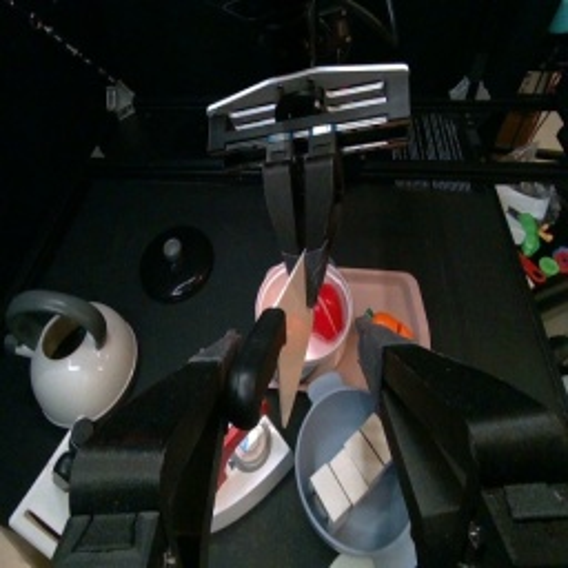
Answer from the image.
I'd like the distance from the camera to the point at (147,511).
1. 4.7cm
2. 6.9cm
2
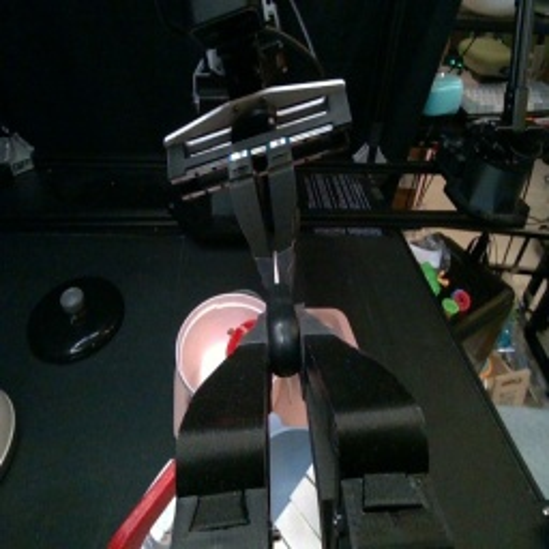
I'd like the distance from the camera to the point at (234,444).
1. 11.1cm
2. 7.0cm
2
